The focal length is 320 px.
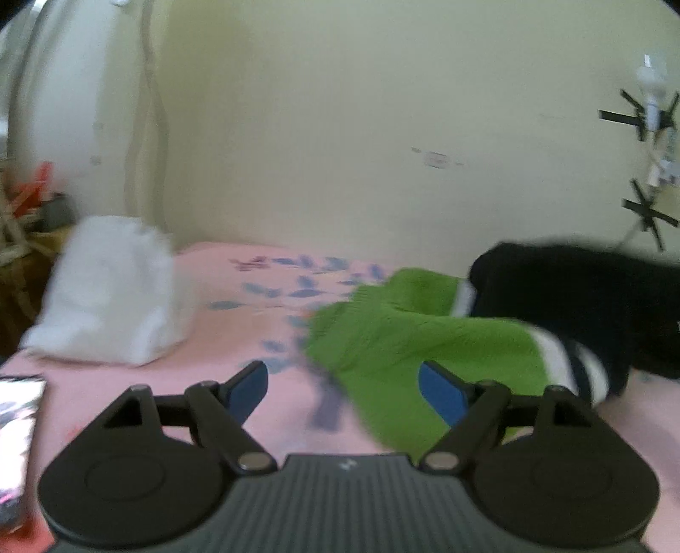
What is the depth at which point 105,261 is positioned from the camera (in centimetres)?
25.3

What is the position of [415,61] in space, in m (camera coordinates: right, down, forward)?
(0.109, -0.375, 0.403)

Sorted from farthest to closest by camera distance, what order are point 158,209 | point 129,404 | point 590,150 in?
point 158,209 > point 590,150 > point 129,404

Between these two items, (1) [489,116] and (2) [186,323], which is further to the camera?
(1) [489,116]

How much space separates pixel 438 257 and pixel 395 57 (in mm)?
360

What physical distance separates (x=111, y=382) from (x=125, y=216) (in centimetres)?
42.3

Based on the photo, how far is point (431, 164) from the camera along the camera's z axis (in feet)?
1.572

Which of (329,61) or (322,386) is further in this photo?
(329,61)

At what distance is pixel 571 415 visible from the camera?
0.072 m

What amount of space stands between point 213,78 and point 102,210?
312 mm

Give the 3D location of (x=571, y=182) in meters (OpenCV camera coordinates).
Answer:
(0.412, -0.203, 0.449)

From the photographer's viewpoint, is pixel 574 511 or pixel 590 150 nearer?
pixel 574 511

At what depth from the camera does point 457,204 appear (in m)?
0.503

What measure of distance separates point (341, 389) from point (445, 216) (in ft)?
1.181

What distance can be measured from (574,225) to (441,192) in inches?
11.00

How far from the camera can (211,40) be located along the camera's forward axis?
1.312 ft

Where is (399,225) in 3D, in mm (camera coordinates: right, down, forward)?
(88, -116, 531)

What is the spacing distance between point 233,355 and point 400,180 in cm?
37.5

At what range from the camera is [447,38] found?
1.234 feet

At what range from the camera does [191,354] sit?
298mm

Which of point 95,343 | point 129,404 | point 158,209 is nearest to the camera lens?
point 129,404

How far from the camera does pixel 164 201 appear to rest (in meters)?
0.544

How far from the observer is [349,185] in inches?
20.12
